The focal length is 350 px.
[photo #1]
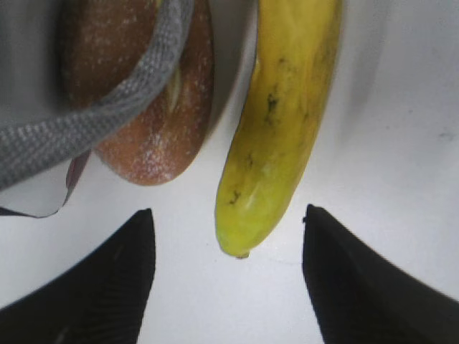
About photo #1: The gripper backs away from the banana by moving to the left.
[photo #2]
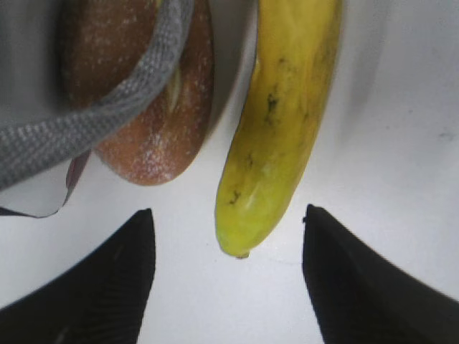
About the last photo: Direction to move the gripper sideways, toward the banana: right.
